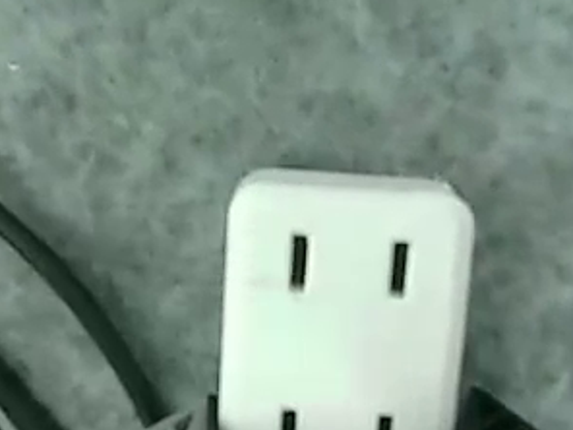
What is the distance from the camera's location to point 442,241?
0.336 ft

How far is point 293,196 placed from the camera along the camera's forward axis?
0.337 ft

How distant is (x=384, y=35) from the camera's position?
0.386ft

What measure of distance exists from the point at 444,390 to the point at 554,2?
0.052 metres

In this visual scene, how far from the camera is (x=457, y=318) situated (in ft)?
0.343

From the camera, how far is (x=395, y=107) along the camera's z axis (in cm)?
11.9

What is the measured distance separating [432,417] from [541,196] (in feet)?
0.114

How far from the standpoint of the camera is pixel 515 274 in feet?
0.400

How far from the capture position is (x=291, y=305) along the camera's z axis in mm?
105

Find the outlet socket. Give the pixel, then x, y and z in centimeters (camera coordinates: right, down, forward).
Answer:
[343,374], at (0.7, 1.9, 10.6)

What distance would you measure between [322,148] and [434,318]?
0.098 ft

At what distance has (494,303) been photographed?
12.3 centimetres

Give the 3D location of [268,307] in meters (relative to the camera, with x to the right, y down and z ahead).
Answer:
(-0.002, 0.011, 0.105)

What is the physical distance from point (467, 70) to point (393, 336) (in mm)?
38

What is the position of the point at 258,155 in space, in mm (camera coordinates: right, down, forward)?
(-4, -8, 121)
